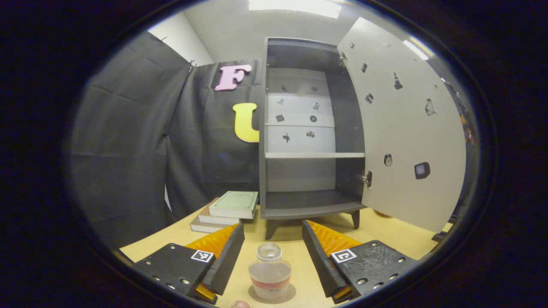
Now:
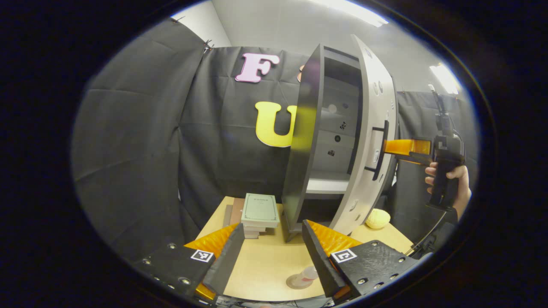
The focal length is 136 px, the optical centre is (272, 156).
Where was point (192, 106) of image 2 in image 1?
[179, 115]
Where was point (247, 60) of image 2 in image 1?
[224, 72]
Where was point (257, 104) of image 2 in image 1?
[234, 106]
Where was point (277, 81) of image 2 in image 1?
[251, 85]
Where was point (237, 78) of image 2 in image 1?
[216, 88]
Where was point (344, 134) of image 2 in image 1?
[319, 113]
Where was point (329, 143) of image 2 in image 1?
[304, 124]
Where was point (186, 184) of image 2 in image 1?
[174, 189]
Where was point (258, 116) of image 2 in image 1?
[236, 117]
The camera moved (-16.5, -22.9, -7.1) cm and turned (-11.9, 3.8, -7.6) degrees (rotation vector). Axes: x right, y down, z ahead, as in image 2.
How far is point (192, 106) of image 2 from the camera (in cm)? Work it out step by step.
In image 1: (179, 115)
Lens distortion: too large to triangulate
Depth ≈ 78.2 cm
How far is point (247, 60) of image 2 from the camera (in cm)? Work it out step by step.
In image 1: (224, 72)
Lens distortion: too large to triangulate
Depth ≈ 80.2 cm
